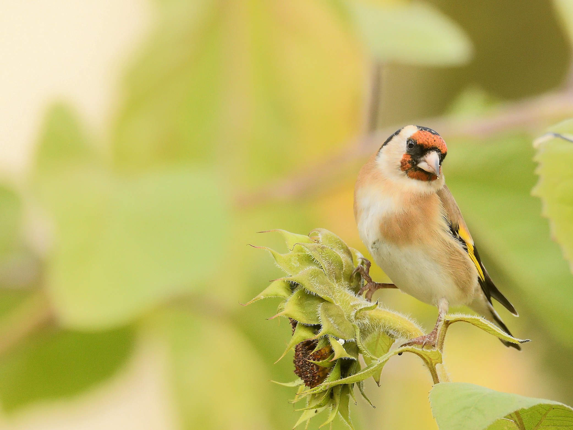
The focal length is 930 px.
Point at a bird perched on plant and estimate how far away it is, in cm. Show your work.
Location: (421, 231)
Edge pixels: (383, 143), (508, 345)
Apparent size = √((508 - 383)² + (345 - 143)²) = 238 px
Actual size ≈ 11.5 cm
Depth = focal length × actual size / apparent size = 930 × 11.5 / 238 = 44.9 cm
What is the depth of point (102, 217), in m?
0.661
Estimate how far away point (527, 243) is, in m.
0.668
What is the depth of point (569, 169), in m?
0.381
